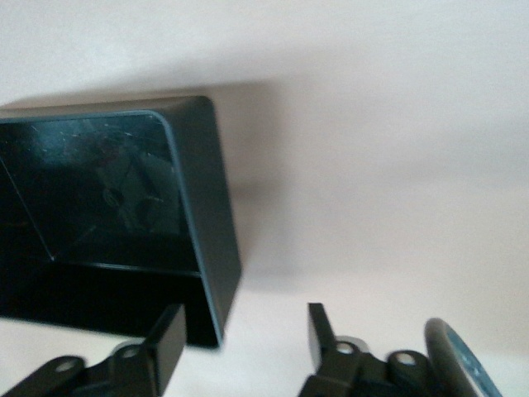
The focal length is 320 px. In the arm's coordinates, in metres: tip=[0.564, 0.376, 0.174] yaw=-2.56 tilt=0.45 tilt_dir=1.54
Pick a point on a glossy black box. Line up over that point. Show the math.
Glossy black box: at (116, 222)
Where the gripper would land: (301, 181)
Offset right in the image ≈ -0.206 m
Offset up in the image ≈ -0.063 m
Image right, in the arm's axes = (cos(yaw), sin(yaw)) = (cos(-2.56), sin(-2.56)) = (-0.836, -0.549)
Image up, in the arm's axes = (-sin(yaw), cos(yaw)) = (0.549, -0.836)
Move = offset right × image right + offset up × image up = -0.206 × (-0.836, -0.549) + (-0.063) × (0.549, -0.836) = (0.138, 0.166) m
New position = tip + move = (0.564, 0.376) + (0.138, 0.166) = (0.702, 0.542) m
Distance to move = √(0.138² + 0.166²) = 0.216 m
Lined up before the move (within 0.02 m)? 0.216 ≥ 0.02, so no
